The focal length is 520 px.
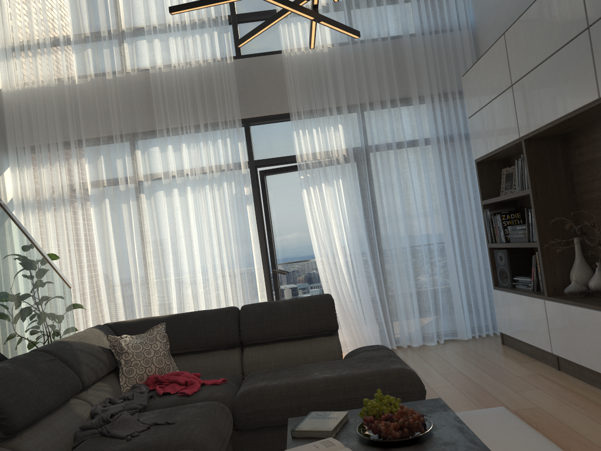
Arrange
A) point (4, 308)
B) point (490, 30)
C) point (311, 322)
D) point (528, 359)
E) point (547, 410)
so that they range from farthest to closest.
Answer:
point (490, 30)
point (528, 359)
point (311, 322)
point (547, 410)
point (4, 308)

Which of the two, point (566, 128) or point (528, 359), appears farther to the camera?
point (528, 359)

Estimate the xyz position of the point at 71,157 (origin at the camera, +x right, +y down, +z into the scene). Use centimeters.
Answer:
(-230, -68, 521)

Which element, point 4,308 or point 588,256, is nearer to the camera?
point 4,308

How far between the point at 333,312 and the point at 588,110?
195cm

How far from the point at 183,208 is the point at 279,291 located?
1343 mm

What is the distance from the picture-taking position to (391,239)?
203 inches

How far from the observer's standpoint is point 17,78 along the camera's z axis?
520cm

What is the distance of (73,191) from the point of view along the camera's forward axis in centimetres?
519

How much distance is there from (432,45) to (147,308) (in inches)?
151

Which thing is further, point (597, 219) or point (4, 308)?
point (597, 219)

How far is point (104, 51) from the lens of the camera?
5136mm

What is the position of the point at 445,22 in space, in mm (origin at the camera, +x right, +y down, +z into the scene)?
(1449, -2028, 5191)

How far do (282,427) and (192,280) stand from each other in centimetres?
260

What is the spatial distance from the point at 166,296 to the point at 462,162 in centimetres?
320

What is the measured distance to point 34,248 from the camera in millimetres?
3180

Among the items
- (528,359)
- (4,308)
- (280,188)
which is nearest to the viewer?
(4,308)

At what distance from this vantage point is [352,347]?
468 centimetres

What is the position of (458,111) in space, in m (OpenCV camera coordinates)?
(1.56, -1.12, 5.14)

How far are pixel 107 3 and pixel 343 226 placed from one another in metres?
3.28

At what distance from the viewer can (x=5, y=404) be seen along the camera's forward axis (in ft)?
6.67

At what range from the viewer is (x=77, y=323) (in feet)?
16.7

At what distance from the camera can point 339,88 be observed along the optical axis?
5117 millimetres
